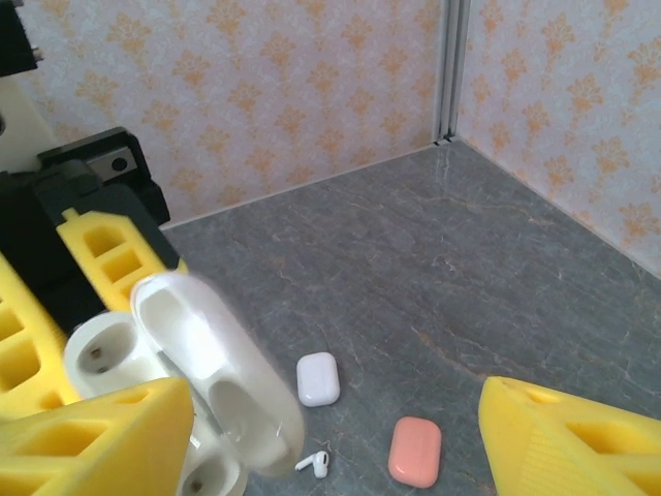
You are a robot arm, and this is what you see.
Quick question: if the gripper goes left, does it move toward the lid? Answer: yes
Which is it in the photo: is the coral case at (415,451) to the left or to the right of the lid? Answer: right
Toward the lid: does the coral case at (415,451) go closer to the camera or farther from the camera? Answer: closer
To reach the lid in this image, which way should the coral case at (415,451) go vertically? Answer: up
